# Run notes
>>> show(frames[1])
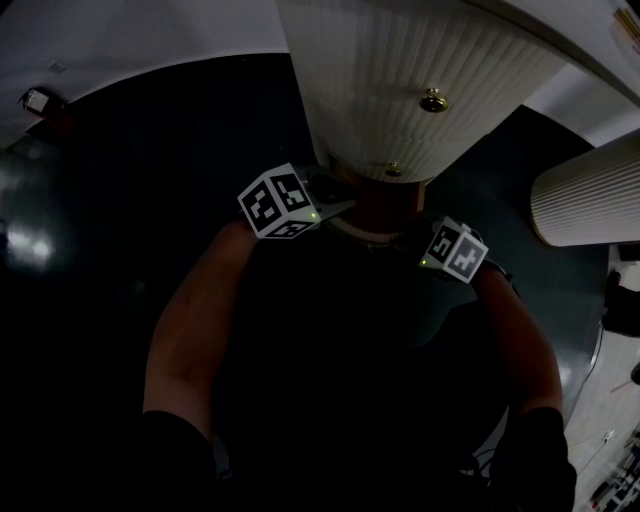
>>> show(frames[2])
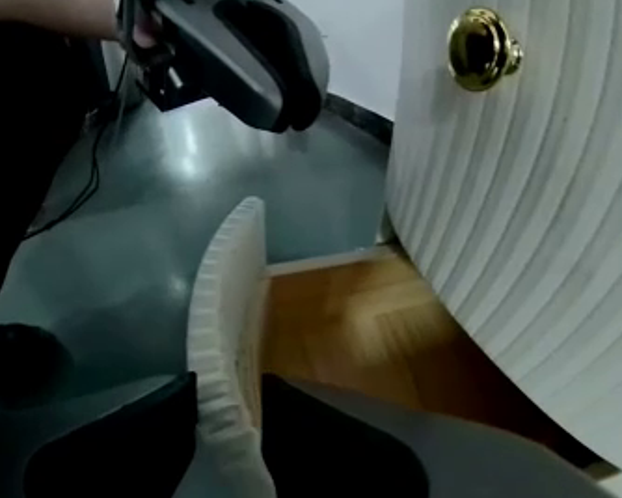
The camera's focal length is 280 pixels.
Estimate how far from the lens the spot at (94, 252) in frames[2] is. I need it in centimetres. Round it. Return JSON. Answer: {"answer_cm": 53}
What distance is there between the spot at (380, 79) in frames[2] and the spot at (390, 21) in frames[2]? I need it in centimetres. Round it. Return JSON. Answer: {"answer_cm": 21}
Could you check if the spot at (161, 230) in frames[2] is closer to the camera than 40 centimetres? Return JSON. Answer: {"answer": false}
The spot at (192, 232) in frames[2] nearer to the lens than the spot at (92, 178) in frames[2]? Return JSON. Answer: {"answer": true}
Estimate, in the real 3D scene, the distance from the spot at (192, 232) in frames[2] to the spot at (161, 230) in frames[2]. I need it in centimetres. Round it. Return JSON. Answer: {"answer_cm": 8}
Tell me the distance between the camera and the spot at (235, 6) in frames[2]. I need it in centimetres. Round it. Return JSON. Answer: {"answer_cm": 14}
